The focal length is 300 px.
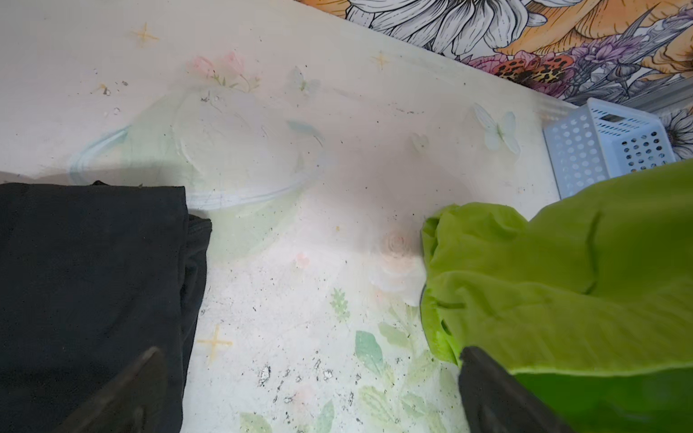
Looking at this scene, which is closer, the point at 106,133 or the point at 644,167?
the point at 106,133

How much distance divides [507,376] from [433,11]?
0.523 m

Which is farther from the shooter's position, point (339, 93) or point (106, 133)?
point (339, 93)

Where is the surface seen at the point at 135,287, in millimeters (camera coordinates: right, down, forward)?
(-178, 55, 240)

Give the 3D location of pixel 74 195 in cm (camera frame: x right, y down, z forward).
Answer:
(-22.9, -1.6, 23.1)

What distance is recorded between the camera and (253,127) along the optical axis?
0.351 m

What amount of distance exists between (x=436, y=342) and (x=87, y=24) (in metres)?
0.523

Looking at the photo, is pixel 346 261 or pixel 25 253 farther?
pixel 346 261

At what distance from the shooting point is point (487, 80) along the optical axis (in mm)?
586

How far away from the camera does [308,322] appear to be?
1.114 feet

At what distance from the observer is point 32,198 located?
0.220 metres

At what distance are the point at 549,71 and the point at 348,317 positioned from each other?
0.608 metres

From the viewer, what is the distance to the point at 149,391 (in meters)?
0.081

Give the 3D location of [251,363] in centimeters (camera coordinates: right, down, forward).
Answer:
(-9.7, 13.6, 30.5)

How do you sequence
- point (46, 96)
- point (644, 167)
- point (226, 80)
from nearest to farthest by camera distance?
point (46, 96) → point (226, 80) → point (644, 167)

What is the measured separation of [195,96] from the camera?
326 mm

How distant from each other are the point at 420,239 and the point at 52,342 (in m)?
0.396

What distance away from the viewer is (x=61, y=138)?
0.259m

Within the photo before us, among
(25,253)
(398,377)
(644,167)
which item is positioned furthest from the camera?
(644,167)

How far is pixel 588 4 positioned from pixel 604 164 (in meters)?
0.232

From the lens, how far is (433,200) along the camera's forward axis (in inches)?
18.19

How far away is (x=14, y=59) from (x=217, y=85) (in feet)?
0.618

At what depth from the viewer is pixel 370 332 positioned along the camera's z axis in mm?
373
